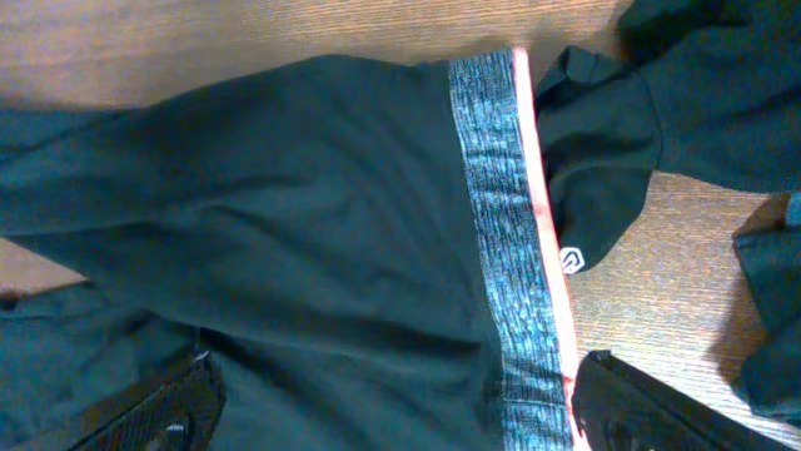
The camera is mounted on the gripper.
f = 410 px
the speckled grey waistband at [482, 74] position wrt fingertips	right by 5 centimetres; up by 5 centimetres; forward by 17 centimetres
